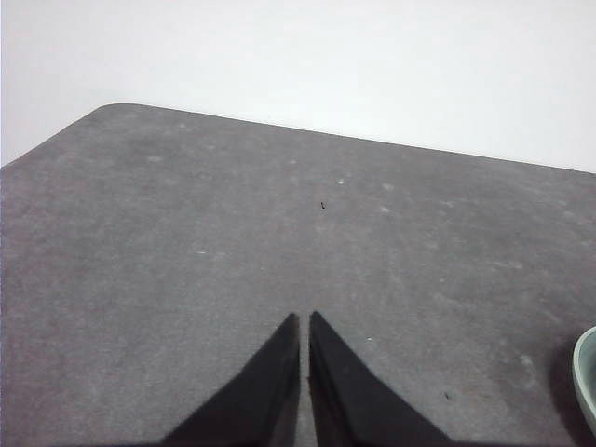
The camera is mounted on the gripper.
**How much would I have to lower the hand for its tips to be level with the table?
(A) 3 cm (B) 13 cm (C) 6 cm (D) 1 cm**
(B)

